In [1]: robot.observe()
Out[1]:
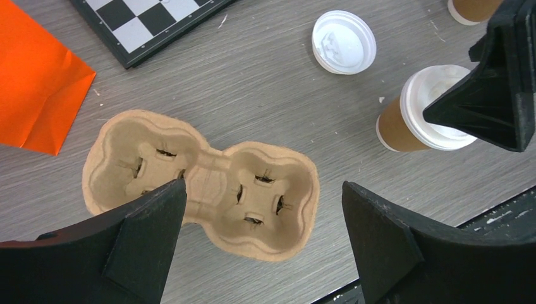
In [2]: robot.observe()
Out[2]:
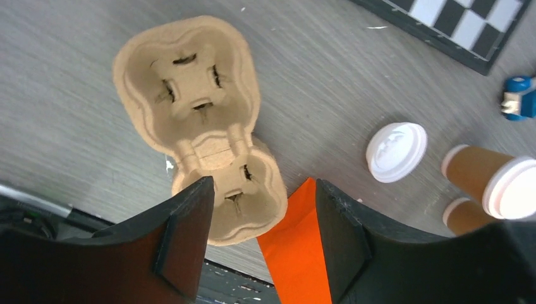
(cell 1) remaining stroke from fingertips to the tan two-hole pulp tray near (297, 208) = 45mm
